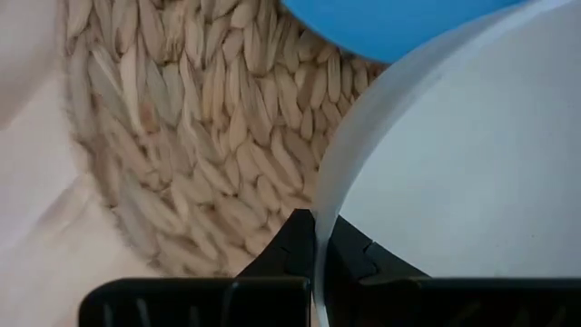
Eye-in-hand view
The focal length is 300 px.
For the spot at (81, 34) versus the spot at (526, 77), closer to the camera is the spot at (526, 77).
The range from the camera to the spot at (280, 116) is 182 millimeters.
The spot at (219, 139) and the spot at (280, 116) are 40 millimeters apart.
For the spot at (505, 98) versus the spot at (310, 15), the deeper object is the spot at (310, 15).
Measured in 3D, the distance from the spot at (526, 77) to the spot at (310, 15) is 92 millimeters.
